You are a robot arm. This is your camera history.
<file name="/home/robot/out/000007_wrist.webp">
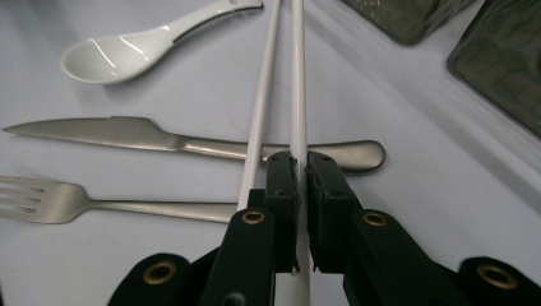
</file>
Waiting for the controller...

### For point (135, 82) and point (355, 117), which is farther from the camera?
It would be point (135, 82).

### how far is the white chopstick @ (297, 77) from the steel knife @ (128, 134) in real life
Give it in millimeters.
Best guess: 107 millimetres.

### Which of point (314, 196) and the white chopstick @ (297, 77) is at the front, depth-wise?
Looks like point (314, 196).

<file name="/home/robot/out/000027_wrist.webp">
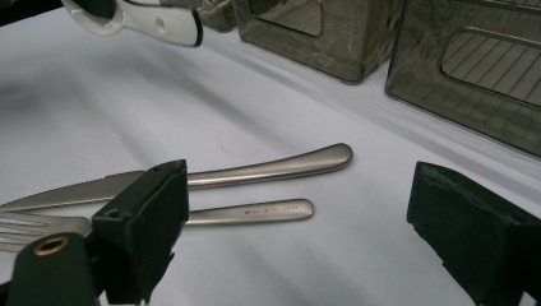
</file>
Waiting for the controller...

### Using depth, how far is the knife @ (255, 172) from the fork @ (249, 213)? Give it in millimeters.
It comes to 28 millimetres.

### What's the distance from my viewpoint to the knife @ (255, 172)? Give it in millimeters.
Roughly 174 millimetres.

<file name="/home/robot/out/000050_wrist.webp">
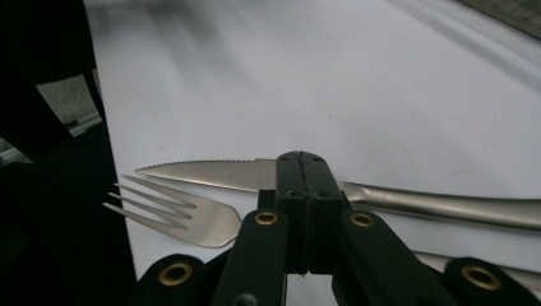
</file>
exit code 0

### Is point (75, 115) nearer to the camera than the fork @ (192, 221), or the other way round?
The fork @ (192, 221) is closest.

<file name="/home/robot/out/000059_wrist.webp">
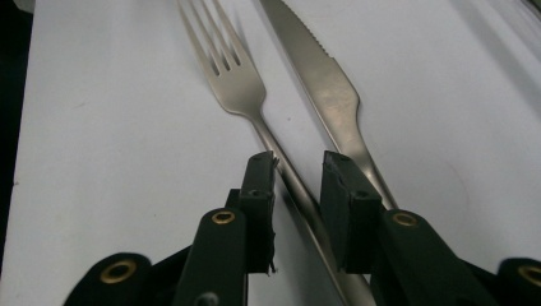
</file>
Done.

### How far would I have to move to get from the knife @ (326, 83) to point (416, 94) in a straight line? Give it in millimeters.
Close to 44 millimetres.

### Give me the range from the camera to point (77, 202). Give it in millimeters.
Roughly 118 millimetres.

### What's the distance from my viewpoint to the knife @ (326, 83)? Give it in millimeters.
I'd estimate 118 millimetres.

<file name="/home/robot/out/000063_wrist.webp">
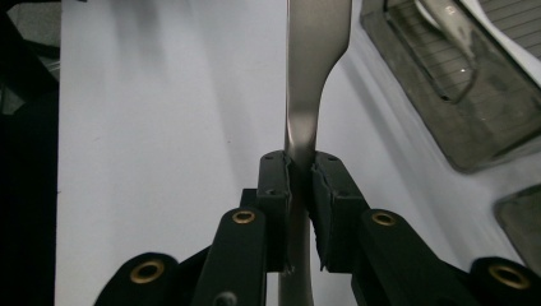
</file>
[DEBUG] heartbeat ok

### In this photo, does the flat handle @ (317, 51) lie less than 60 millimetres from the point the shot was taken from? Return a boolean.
False

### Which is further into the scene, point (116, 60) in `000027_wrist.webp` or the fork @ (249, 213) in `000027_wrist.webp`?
Point (116, 60) in `000027_wrist.webp` is deeper.

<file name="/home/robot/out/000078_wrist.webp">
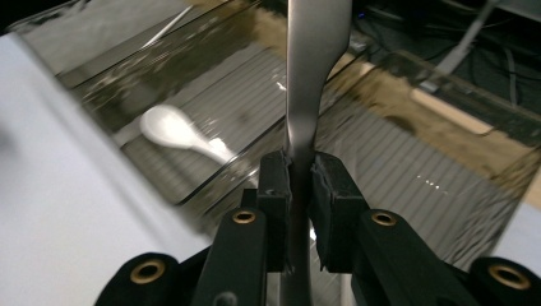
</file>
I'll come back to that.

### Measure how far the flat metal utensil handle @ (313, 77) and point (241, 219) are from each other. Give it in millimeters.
Around 53 millimetres, point to point.

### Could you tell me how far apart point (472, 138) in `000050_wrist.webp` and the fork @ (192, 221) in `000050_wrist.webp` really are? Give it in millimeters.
About 152 millimetres apart.

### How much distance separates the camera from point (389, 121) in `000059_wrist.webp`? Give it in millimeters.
I'd say 122 millimetres.

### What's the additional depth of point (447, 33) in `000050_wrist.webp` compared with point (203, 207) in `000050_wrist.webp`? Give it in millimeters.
I'd say 36 millimetres.

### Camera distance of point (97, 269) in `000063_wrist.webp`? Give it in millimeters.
I'd estimate 171 millimetres.

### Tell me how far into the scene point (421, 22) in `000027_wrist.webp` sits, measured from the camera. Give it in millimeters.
It's about 163 millimetres away.

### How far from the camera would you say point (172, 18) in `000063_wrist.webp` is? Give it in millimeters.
257 millimetres or so.

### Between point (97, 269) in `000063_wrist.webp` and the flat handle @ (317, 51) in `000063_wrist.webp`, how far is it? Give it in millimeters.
About 180 millimetres, straight-line.

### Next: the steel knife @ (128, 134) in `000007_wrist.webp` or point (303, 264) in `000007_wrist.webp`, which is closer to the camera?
Point (303, 264) in `000007_wrist.webp`, it seems.

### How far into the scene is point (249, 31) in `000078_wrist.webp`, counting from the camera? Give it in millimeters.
Point (249, 31) in `000078_wrist.webp` sits about 416 millimetres away.

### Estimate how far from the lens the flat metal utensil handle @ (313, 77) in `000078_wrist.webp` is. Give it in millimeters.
Roughly 93 millimetres.

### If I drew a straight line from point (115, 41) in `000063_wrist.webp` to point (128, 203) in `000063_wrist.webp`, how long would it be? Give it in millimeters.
Best guess: 159 millimetres.

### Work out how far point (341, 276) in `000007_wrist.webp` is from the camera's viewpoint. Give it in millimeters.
Roughly 114 millimetres.

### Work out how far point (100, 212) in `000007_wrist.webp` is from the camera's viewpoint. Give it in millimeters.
It's 153 millimetres away.

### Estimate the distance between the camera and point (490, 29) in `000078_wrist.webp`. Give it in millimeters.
It's roughly 1426 millimetres from the lens.

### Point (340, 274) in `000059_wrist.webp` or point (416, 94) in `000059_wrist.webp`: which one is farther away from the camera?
Point (416, 94) in `000059_wrist.webp` sits farther back.

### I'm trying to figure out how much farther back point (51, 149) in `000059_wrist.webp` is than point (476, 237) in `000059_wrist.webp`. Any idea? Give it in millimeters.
About 30 millimetres.

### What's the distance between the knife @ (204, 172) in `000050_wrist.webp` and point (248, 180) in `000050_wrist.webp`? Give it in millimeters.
Around 27 millimetres, point to point.

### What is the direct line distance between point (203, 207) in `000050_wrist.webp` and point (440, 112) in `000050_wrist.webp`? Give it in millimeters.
Best guess: 141 millimetres.

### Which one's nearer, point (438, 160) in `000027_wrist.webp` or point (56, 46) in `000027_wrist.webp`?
That's point (438, 160) in `000027_wrist.webp`.

